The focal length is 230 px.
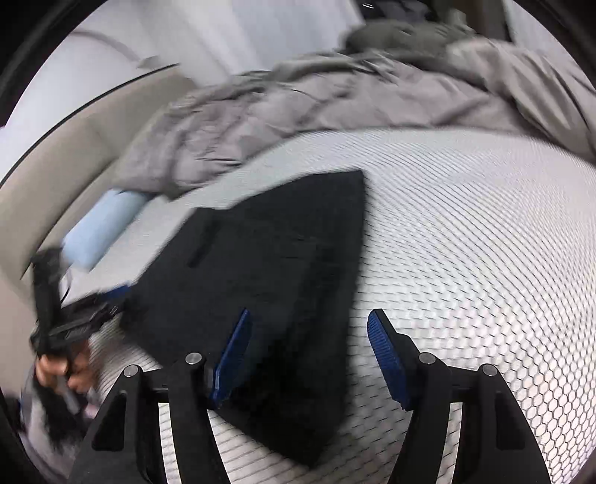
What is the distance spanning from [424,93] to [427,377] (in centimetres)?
54.0

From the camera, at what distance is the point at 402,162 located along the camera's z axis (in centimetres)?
32.0

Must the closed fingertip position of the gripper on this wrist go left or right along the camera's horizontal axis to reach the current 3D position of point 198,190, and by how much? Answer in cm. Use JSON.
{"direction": "left", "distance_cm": 30.2}

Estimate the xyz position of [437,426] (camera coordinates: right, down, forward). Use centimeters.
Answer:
(3.5, 4.5, 4.1)

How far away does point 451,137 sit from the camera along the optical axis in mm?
326

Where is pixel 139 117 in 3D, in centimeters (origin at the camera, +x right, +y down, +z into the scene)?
(-116.1, -96.5, 105.0)

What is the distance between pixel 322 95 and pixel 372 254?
1.618 feet

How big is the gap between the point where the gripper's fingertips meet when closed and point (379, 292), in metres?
0.087

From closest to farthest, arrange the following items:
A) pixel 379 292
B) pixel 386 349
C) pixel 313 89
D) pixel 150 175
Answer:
pixel 386 349 < pixel 379 292 < pixel 313 89 < pixel 150 175

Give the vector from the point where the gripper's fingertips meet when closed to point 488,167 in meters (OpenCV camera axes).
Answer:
(0.265, -0.168, 0.111)

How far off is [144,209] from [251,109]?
0.546 meters

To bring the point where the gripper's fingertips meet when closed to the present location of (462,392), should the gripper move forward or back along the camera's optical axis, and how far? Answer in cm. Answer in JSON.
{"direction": "back", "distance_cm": 7.5}

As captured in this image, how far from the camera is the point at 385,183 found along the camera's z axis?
0.297 metres

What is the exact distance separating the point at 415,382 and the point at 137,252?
62.5cm

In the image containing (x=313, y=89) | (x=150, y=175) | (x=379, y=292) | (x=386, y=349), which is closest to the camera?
(x=386, y=349)

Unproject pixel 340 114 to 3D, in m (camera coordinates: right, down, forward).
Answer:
(0.081, -0.352, 0.484)

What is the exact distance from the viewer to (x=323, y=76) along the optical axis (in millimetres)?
476

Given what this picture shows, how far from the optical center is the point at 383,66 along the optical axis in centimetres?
39.9

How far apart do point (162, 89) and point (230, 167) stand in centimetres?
155.4

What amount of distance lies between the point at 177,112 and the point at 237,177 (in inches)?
21.13

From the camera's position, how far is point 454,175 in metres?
0.258

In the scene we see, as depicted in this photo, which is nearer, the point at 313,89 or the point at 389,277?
the point at 389,277

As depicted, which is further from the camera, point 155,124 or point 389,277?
point 155,124

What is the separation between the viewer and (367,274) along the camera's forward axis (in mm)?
206

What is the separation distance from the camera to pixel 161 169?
653mm

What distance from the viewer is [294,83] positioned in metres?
0.518
